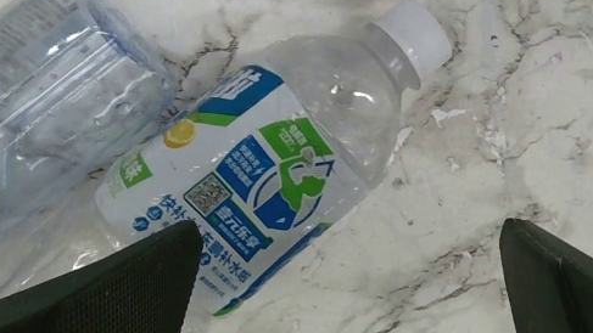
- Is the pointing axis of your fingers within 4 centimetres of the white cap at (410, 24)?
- Yep.
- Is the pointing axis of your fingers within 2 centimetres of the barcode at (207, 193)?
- Nope.
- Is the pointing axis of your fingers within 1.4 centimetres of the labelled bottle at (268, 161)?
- Nope.
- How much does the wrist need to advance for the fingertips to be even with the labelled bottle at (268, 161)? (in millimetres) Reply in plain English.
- Depth-wise, along the approach, the labelled bottle at (268, 161) lies in front of the fingers by 29 millimetres.
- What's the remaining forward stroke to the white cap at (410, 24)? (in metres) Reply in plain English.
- Looking down the gripper's axis, the fingertips are behind the white cap at (410, 24) by 0.084 metres.
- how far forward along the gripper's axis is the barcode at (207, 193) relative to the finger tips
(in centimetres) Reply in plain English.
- The barcode at (207, 193) lies ahead of the gripper tips, along the gripper axis, by 1.9 centimetres.
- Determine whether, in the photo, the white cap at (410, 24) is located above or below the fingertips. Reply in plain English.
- In the photo, the white cap at (410, 24) is above the fingertips.
